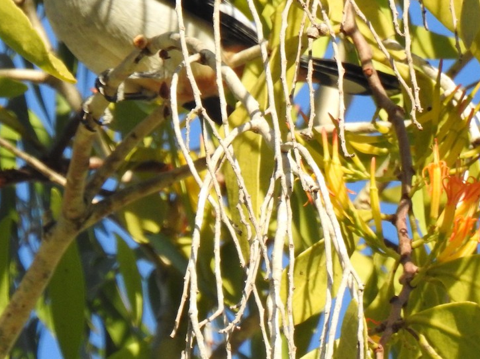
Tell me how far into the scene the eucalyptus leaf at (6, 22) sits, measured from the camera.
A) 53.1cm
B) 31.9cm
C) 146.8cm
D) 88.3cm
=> A
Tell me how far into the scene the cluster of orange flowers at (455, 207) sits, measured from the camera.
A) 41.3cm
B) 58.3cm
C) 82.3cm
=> B
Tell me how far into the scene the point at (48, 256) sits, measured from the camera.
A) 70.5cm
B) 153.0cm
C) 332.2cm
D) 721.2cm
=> A
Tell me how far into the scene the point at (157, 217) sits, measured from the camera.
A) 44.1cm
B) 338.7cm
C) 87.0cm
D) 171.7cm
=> C
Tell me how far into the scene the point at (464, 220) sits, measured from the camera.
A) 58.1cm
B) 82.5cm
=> A
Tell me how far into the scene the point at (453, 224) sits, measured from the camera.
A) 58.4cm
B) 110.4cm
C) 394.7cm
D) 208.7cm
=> A
